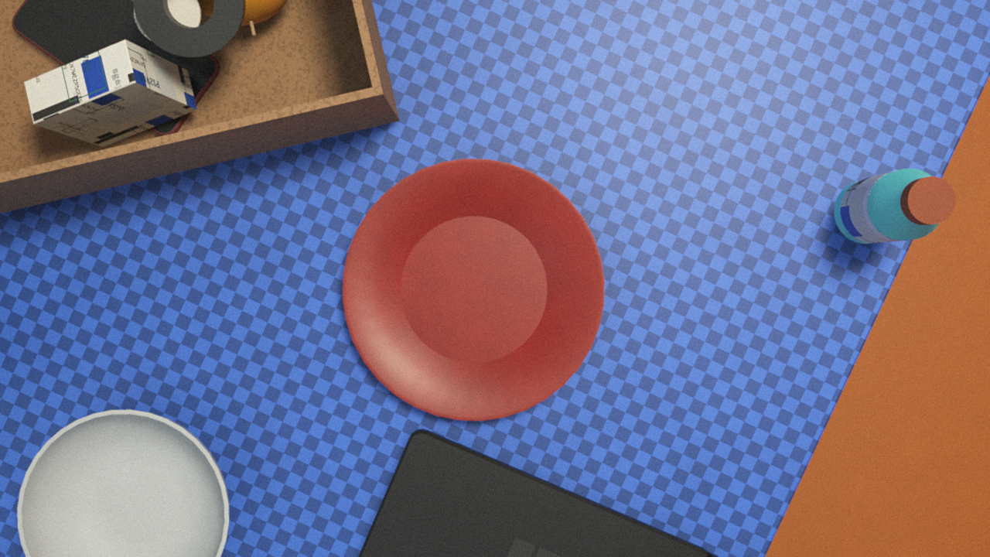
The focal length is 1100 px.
Input: How far back from the lens is the bottle near (893, 206) (meters)?
Output: Roughly 0.71 meters from the viewpoint.
Input: How far from the camera would you say the bowl near (124, 491) is (meters)?
Output: The depth is 0.81 meters.
Input: what depth is the plate near (473, 289) at
[meters]
Output: Estimated at 0.81 meters.
Input: Point (22, 135) is how far from the camera (meters)?
Output: Roughly 0.81 meters from the viewpoint.
Input: I'd like the distance from the camera to the box near (110, 94). [meters]
Output: Somewhere near 0.72 meters.
